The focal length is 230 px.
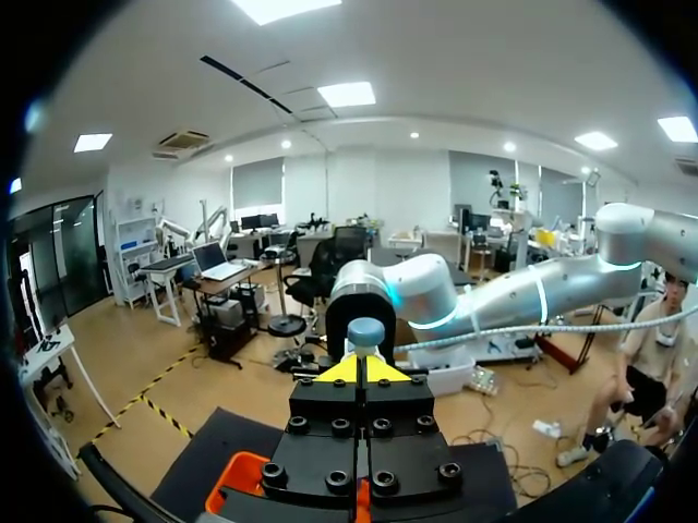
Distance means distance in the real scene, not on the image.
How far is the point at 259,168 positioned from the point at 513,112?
17.778 ft

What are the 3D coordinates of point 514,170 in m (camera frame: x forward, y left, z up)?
(4.054, -3.518, 2.326)

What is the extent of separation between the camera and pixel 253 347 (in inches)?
76.87

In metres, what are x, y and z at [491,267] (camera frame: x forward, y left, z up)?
(4.480, -2.859, 0.102)

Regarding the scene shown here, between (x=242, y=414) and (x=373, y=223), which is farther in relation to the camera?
(x=373, y=223)

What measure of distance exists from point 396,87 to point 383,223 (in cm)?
305.6

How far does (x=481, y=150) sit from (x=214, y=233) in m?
6.242

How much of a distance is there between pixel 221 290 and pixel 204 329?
0.638 meters

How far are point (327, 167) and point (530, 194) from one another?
4.761m

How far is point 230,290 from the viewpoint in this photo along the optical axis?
254.4 centimetres

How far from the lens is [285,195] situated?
16.566 feet

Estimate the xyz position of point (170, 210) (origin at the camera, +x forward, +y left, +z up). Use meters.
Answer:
(3.432, 3.870, 1.257)

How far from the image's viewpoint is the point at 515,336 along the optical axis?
1.803 metres

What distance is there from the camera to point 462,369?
1.275m

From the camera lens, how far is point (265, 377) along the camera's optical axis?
156.6 cm

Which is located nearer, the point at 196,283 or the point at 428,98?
the point at 196,283

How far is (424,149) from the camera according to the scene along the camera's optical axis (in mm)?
4287

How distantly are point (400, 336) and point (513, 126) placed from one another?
11.291 ft

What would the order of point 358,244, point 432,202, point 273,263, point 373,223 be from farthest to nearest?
point 432,202 → point 373,223 → point 358,244 → point 273,263

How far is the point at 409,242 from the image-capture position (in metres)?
3.086

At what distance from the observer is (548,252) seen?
122.91 inches

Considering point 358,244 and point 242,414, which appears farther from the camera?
point 358,244

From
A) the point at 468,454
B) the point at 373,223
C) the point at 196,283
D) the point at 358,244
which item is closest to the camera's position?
the point at 468,454
